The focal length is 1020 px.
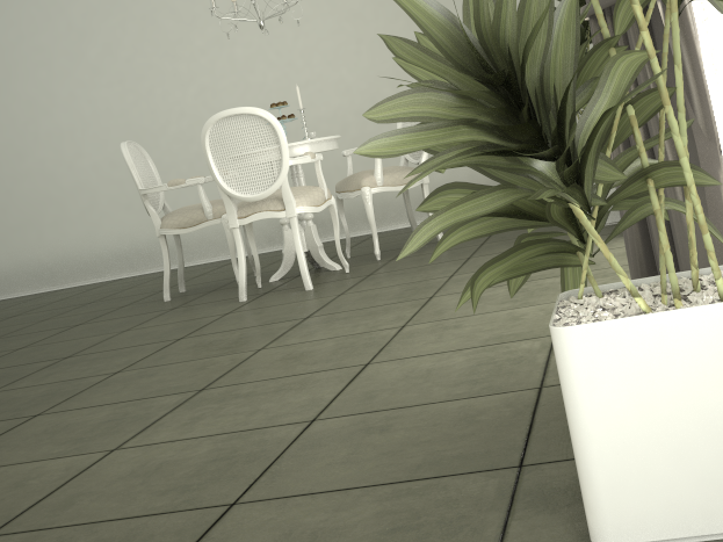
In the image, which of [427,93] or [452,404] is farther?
[452,404]

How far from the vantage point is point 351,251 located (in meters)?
7.59

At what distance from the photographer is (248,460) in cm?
258

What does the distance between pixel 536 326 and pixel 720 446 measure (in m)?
1.90

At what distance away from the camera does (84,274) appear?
9613 mm

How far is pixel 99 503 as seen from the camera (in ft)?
8.17

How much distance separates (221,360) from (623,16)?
2509 millimetres

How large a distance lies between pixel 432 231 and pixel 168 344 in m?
3.39

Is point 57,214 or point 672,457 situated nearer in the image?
point 672,457

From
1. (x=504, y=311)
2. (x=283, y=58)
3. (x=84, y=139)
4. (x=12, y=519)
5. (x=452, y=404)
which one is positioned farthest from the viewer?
(x=84, y=139)

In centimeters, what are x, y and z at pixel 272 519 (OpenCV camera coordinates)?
(-17, 48, 212)

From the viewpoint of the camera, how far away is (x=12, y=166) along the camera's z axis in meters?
9.63

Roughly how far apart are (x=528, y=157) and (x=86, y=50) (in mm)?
8430

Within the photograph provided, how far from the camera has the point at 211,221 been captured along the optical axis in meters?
6.53

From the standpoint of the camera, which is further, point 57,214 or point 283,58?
point 57,214

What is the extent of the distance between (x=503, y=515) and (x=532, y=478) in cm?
17

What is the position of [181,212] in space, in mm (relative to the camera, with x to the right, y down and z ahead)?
(-1143, -375, 6622)

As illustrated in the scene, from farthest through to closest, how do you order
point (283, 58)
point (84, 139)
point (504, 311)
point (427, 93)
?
point (84, 139), point (283, 58), point (504, 311), point (427, 93)

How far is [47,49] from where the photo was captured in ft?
30.7

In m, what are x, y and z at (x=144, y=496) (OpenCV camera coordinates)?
(-0.49, 0.51, 2.47)

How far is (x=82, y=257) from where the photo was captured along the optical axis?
31.5 feet

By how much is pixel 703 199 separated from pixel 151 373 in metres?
2.42

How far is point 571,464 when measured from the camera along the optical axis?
6.71ft
